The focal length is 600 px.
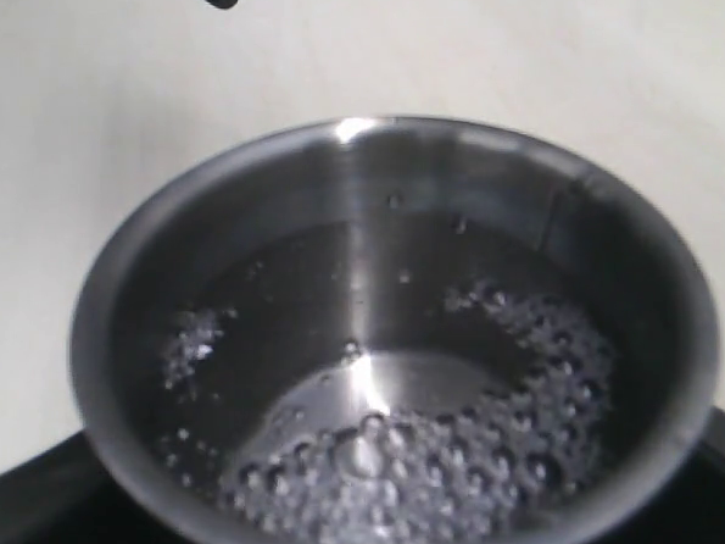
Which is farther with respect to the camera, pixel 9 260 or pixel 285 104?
pixel 285 104

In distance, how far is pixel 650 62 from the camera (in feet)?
0.917

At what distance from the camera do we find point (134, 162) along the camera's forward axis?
243mm

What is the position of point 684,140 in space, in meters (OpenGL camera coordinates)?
(0.125, 0.051, -0.233)

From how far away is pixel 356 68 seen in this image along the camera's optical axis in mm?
292

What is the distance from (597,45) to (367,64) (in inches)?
4.51

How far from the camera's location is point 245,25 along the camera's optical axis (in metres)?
0.338

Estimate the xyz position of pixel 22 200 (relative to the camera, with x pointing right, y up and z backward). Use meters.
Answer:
(-0.128, 0.027, -0.229)

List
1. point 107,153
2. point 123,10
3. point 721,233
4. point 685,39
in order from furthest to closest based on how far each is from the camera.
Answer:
point 123,10, point 685,39, point 107,153, point 721,233

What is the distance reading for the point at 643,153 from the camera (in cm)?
22.8

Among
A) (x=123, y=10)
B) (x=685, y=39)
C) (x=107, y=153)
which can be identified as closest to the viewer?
(x=107, y=153)

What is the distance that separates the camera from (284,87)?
283 millimetres

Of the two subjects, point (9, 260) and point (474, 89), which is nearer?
point (9, 260)

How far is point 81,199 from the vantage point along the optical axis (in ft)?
0.747

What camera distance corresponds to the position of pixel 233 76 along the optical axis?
29.4 centimetres

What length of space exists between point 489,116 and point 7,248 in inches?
7.49

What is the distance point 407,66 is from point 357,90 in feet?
0.107

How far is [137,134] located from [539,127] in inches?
6.71

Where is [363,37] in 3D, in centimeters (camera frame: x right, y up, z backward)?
(0.1, 12.6, -31.8)

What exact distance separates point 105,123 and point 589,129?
0.208m

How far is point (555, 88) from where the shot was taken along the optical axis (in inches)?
10.53

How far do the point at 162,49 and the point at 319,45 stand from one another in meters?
0.085

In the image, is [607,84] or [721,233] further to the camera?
[607,84]
